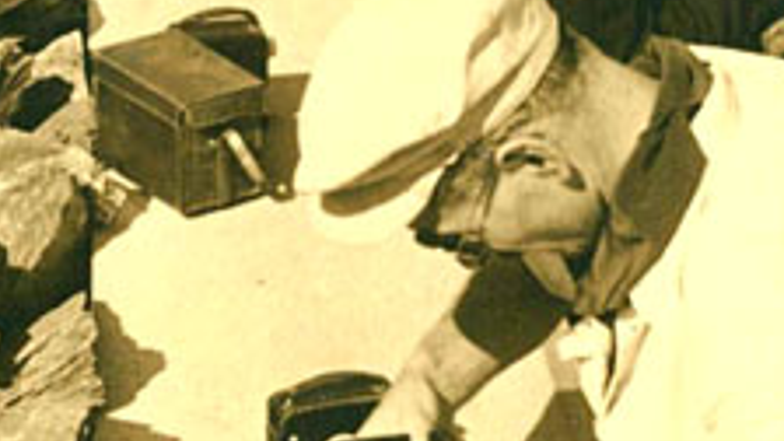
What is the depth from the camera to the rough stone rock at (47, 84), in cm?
586.5
